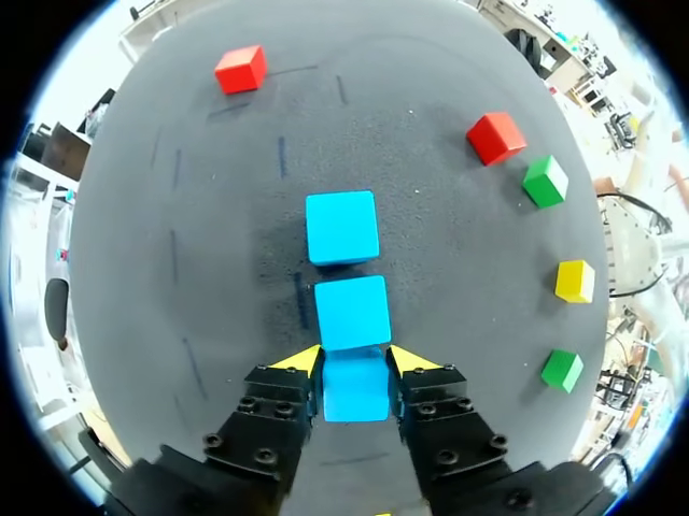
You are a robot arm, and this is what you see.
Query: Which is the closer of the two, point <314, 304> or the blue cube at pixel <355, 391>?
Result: The blue cube at pixel <355, 391>
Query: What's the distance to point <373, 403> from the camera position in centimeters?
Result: 8.5 cm
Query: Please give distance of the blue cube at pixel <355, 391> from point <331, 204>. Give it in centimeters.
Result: 8.2 cm
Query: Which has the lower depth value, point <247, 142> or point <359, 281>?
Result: Point <359, 281>
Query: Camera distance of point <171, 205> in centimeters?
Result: 11.6 cm
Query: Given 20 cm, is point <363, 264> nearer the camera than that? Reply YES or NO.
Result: YES
